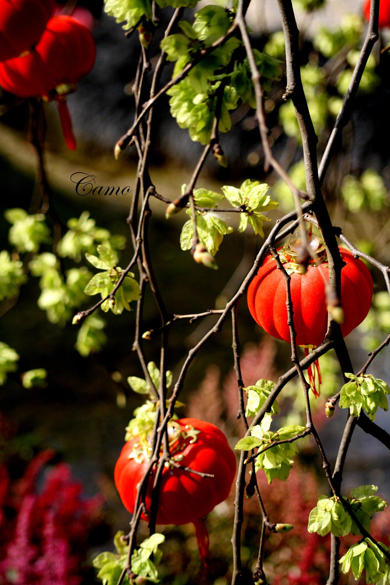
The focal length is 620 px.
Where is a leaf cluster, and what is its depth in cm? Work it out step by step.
Position in the image: (212, 73)
Endpoints: (206, 143), (217, 6)
Apparent size = sqrt((217 - 206)^2 + (143 - 6)^2) = 137 px
Actual size: about 7.8 cm
Depth = focal length * actual size / apparent size = 620 * 7.8 / 137 = 35.3 cm
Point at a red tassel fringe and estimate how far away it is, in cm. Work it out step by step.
Position in the image: (313, 376)
Endpoints: (307, 347), (317, 396)
Apparent size = sqrt((317 - 307)^2 + (396 - 347)^2) = 50 px
Actual size: about 3.6 cm
Depth = focal length * actual size / apparent size = 620 * 3.6 / 50 = 44.6 cm
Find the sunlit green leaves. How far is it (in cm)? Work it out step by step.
Position in the image: (340, 516)
Endpoints: (307, 526), (383, 499)
Apparent size = sqrt((383 - 307)^2 + (526 - 499)^2) = 81 px
Actual size: about 4.7 cm
Depth = focal length * actual size / apparent size = 620 * 4.7 / 81 = 36.0 cm
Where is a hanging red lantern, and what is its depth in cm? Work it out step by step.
Position in the image: (308, 298)
Endpoints: (248, 304), (371, 291)
Apparent size = sqrt((371 - 248)^2 + (304 - 291)^2) = 124 px
Actual size: about 7.7 cm
Depth = focal length * actual size / apparent size = 620 * 7.7 / 124 = 38.5 cm
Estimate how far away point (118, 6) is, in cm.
37.1
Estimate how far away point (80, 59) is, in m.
0.506
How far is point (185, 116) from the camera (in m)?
0.356
